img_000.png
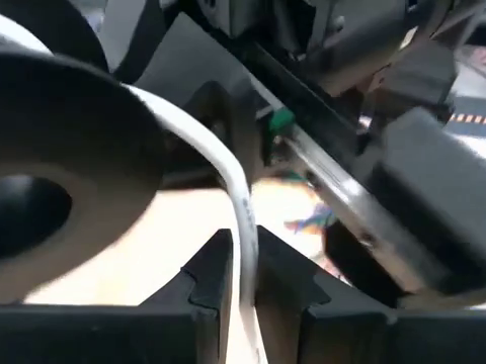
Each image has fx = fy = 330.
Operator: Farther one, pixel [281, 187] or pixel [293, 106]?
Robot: pixel [281, 187]
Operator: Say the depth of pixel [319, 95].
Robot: around 9.0 cm
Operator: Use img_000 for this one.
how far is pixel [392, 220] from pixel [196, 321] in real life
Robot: around 6.3 cm
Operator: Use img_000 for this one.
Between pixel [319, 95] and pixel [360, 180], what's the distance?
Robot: around 2.5 cm
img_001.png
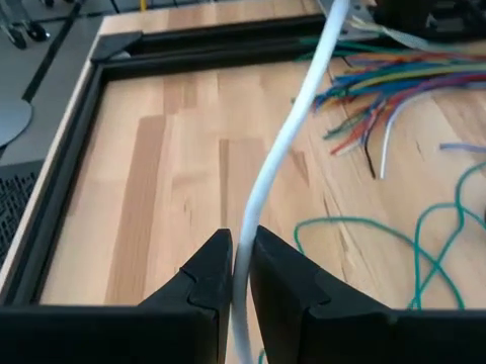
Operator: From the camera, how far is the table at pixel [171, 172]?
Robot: around 30.4 cm
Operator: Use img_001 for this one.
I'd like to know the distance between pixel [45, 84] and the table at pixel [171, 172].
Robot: around 180.6 cm
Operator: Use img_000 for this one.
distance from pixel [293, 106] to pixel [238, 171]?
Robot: around 2.5 cm
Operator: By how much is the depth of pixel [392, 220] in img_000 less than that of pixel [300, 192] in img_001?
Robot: 20.3 cm
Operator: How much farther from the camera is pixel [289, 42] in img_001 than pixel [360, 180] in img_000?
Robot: 30.9 cm
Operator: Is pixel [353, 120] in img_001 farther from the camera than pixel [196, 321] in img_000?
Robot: yep
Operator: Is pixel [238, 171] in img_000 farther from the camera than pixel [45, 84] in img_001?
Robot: nope
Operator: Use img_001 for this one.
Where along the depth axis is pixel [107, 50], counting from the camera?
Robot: around 39.9 cm
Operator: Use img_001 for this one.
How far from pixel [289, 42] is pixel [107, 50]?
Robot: around 22.5 cm
